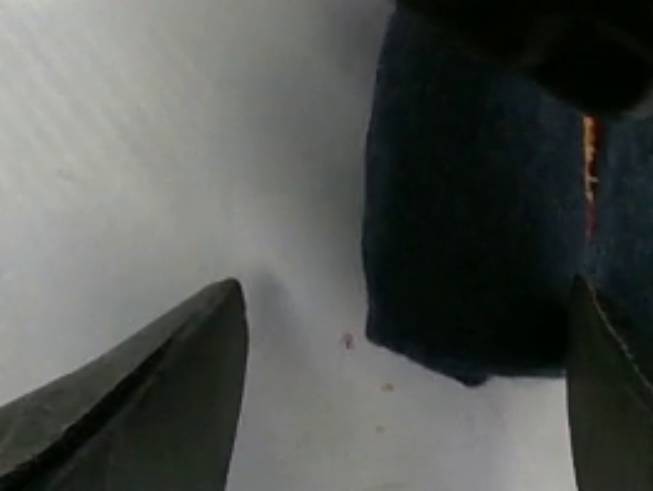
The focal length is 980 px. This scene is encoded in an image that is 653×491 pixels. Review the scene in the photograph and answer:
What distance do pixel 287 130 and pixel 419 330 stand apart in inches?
1.71

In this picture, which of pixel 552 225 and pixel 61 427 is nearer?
pixel 61 427

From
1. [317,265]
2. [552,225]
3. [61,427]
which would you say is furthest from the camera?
[317,265]

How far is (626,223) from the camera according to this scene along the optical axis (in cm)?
18.0

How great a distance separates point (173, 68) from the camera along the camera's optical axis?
170 millimetres

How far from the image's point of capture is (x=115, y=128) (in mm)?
169

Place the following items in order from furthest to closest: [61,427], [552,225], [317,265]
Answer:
1. [317,265]
2. [552,225]
3. [61,427]

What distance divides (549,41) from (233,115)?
10.6 cm

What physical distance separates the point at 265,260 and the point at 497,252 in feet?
0.14

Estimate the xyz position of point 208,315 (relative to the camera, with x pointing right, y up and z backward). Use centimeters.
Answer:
(-1.5, -0.9, -13.1)

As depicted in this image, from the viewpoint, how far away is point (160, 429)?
0.11 m

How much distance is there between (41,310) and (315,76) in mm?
61

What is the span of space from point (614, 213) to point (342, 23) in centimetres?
6.1

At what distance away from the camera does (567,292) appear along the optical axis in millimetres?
159

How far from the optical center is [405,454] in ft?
0.59

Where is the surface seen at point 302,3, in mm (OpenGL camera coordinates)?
(-4, 43, -174)

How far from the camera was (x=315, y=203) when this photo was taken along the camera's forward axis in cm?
17.6

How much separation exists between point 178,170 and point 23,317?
0.04 m

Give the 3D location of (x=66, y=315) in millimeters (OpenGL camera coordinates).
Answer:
(-43, -11, -168)

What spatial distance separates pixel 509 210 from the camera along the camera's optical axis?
15.1 centimetres

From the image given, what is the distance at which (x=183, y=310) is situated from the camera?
0.447ft

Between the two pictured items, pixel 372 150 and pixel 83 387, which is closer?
pixel 83 387

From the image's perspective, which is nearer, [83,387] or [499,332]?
[83,387]
